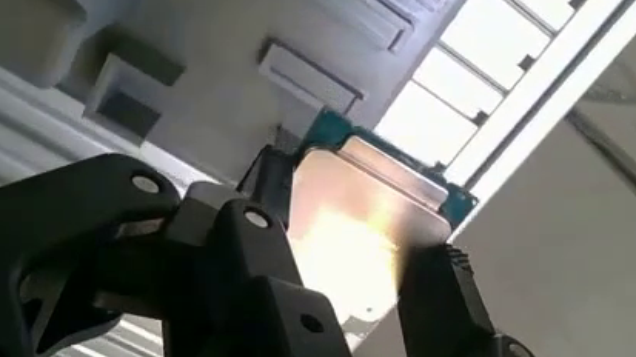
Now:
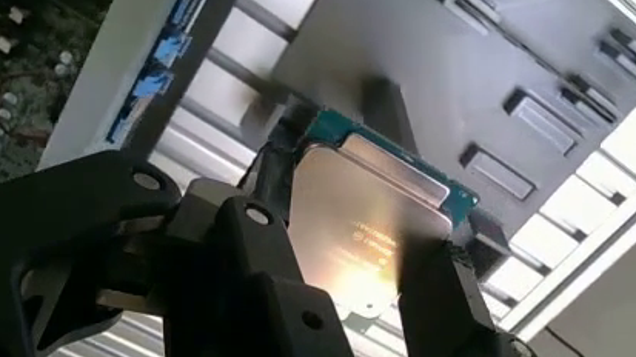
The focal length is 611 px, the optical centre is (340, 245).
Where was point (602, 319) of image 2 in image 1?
[574, 310]
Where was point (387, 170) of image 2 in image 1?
moved
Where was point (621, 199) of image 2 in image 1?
[485, 119]
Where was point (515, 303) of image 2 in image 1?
hidden
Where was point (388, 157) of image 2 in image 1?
moved
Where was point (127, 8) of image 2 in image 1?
out of view
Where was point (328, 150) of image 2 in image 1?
moved
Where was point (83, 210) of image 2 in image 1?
on the gripper
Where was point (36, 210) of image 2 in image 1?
on the gripper
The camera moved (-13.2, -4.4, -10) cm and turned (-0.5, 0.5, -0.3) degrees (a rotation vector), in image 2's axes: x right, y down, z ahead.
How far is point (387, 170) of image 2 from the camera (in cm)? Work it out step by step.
Same point in image 1: it moved, so can't triangulate
Depth by eye ≈ 14.0 cm
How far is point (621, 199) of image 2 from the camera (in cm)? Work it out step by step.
Same point in image 1: (485, 119)
Lens distortion: small
With the camera's turn undone = (485, 119) rotated by (0.5, -0.5, 0.3) degrees = (480, 114)
Disparity in x = 480 - 621 = -141 px
Pixels from centre = 480 - 340 = 140 px
Depth = (focal length · move right - pixels from centre · move ahead) / disparity = (611 · (-13.2) - 140 · (-10)) / (-141) = (-8065.2 - (-1400)) / (-141) = -6665.2 / (-141) = 47.3 cm
